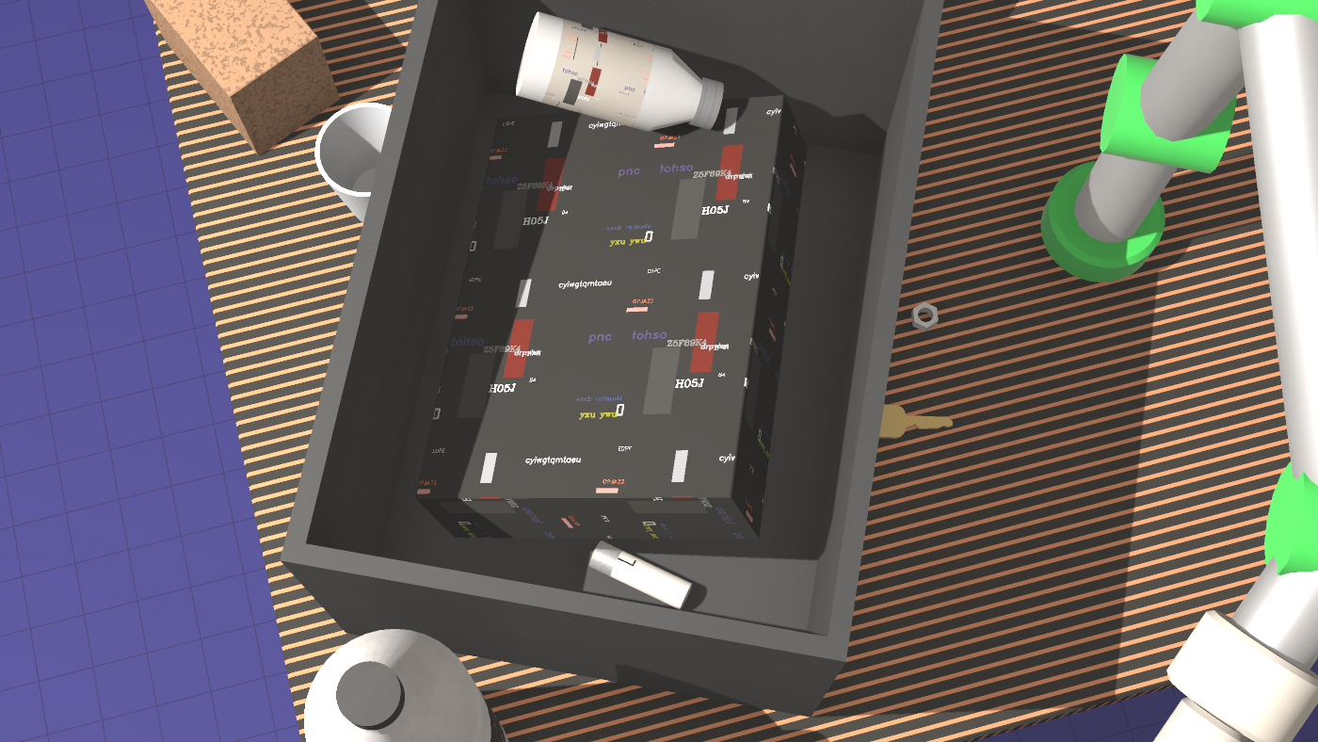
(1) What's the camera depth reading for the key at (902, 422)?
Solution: approx. 1.22m
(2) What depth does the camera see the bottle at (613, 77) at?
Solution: approx. 1.10m
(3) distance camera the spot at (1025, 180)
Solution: approx. 1.27m
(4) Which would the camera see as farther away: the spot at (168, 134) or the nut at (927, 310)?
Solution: the spot at (168, 134)
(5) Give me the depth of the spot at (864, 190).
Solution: approx. 1.27m
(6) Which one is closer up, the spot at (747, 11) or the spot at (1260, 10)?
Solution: the spot at (1260, 10)
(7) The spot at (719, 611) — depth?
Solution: approx. 1.18m
